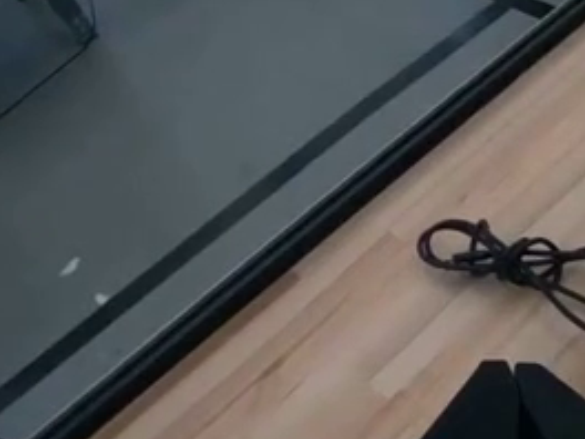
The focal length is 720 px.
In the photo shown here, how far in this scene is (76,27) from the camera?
2.716 m

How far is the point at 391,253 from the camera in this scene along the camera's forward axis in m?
0.579

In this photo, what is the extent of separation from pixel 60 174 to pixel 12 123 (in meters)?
0.372

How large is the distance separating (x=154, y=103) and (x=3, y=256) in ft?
2.032

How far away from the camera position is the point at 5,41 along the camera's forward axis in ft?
9.450

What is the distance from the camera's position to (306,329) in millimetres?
559

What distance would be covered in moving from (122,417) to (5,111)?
7.267ft

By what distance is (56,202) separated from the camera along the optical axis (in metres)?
2.193

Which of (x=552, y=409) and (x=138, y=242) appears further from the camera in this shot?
(x=138, y=242)

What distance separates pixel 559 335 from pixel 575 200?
127 mm

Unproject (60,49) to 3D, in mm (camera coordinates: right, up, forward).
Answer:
(-761, 570, 2728)

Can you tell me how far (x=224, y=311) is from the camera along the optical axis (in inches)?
23.29

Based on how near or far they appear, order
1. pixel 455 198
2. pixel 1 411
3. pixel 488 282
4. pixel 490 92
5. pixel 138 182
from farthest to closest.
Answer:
pixel 138 182 > pixel 1 411 > pixel 490 92 > pixel 455 198 > pixel 488 282

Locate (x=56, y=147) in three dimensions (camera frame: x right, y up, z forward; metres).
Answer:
(-0.679, 0.207, 2.363)

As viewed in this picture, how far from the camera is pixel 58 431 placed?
0.564 metres

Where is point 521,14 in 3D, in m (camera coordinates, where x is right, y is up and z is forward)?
(0.682, 0.615, 2.101)

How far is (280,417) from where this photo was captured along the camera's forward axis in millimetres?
517

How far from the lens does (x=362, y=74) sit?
7.012 ft

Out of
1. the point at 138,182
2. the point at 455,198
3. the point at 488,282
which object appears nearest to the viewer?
the point at 488,282

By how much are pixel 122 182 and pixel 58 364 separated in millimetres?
573

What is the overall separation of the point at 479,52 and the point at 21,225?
136.4 centimetres

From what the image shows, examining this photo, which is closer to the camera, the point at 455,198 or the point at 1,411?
the point at 455,198

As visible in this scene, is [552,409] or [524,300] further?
[524,300]
